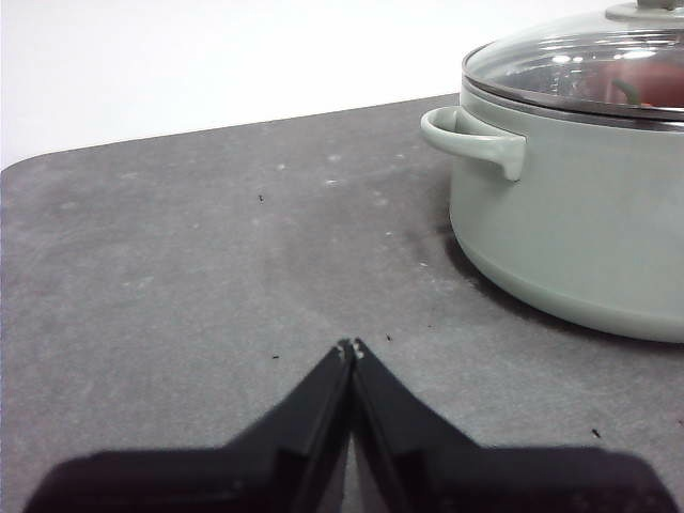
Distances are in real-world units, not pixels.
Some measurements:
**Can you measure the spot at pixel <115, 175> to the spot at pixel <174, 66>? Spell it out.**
eight inches

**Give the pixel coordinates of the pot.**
<578, 224>

